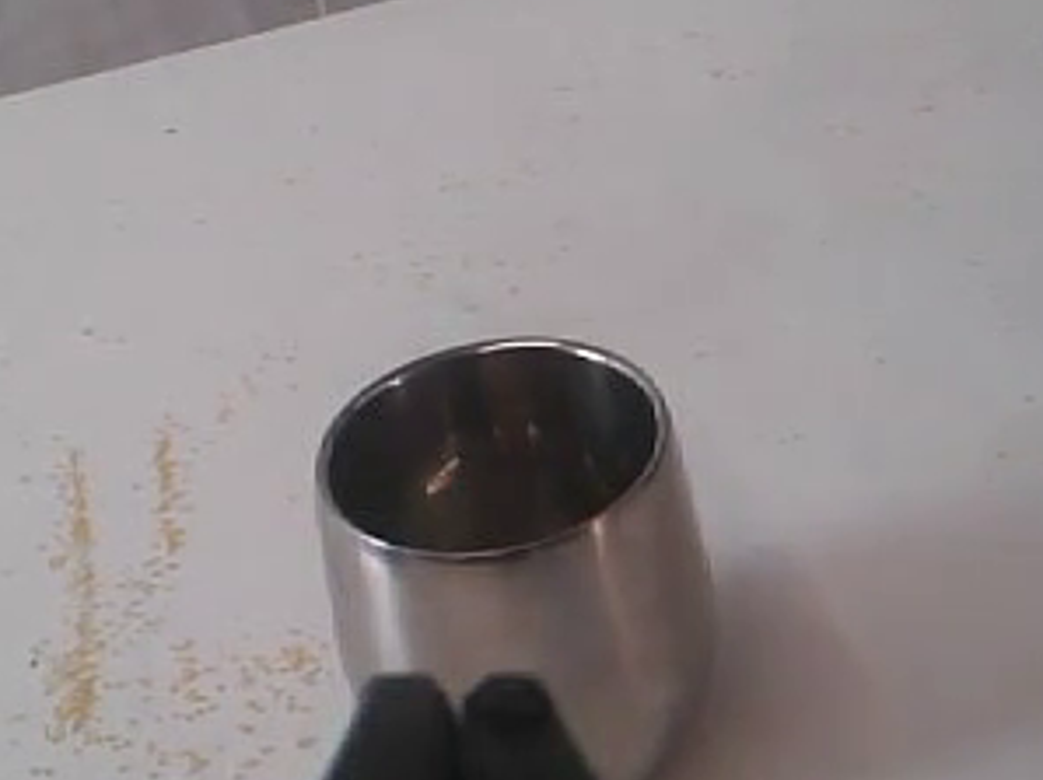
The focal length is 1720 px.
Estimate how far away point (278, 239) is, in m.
0.558
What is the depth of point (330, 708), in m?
0.368
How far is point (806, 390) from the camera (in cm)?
43.4
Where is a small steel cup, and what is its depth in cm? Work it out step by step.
Location: (488, 585)
Edge pixels: (335, 605), (701, 544)
Span in the image = sqrt((701 - 335)^2 + (605 - 544)^2) = 371 px
Physical span: about 7.0 cm
Distance from the camera = focal length * physical span / span in the image = 1720 * 7.0 / 371 = 32.5 cm
